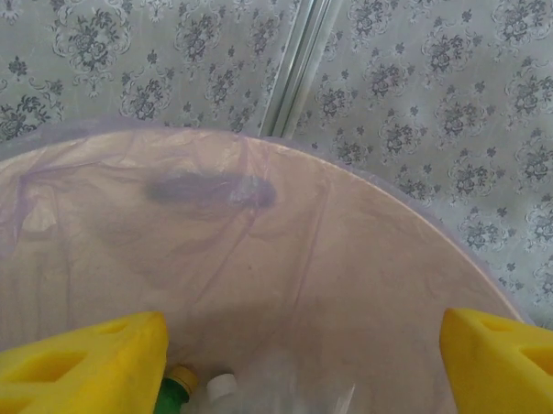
Considering only the image's vertical axis, the way the bin located at 302,240 lies from the yellow cap located at 171,390 is up.
With respect to the yellow cap located at 171,390, the fingertips show up on the right side of the frame.
To place the yellow cap located at 171,390 at the bin located at 302,240, the robot would have to move it horizontally to the right in the image.
